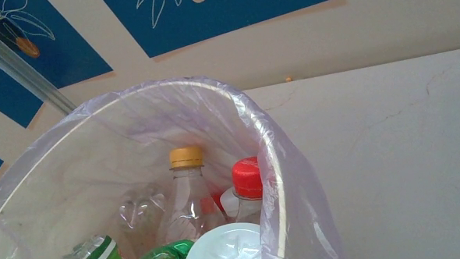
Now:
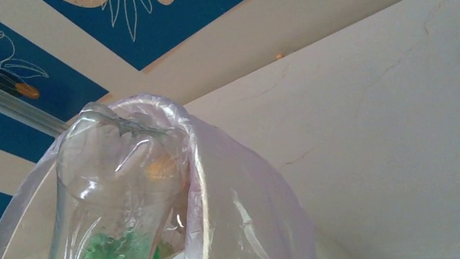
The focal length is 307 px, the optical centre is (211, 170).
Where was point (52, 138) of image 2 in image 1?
[40, 101]
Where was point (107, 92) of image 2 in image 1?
[111, 70]
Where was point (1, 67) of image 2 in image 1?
[7, 16]
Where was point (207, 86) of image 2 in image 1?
hidden
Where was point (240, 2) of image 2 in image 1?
[266, 20]
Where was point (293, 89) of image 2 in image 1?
[296, 113]
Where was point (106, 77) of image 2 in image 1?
[114, 55]
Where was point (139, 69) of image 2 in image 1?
[150, 56]
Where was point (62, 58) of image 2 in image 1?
[75, 25]
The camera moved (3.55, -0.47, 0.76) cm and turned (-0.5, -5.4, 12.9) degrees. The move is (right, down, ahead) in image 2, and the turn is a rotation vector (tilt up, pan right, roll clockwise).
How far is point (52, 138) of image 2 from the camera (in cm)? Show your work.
Same point in image 1: (40, 101)
Lens distortion: small
Corrected for the turn = (40, 101) rotated by (0.5, 5.4, -12.9) degrees = (65, 137)
Shift in x = 65 - 52 = 13 px
Pixels from centre = 65 - 211 = -146 px
Depth = (focal length × move right - pixels from centre × move ahead) / shift = (307 × 3.55 - (-146) × 0.76) / 13 = (1089.85 - (-110.96)) / 13 = 1200.81 / 13 = 92.4 cm
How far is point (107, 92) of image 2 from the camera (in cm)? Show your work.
Same point in image 1: (111, 70)
Lens distortion: small
Corrected for the turn = (111, 70) rotated by (0.5, 5.4, -12.9) degrees = (122, 91)
Shift in x = 122 - 107 = 15 px
Pixels from centre = 122 - 211 = -89 px
Depth = (focal length × move right - pixels from centre × move ahead) / shift = (307 × 3.55 - (-89) × 0.76) / 15 = (1089.85 - (-67.64)) / 15 = 1157.49 / 15 = 77.2 cm
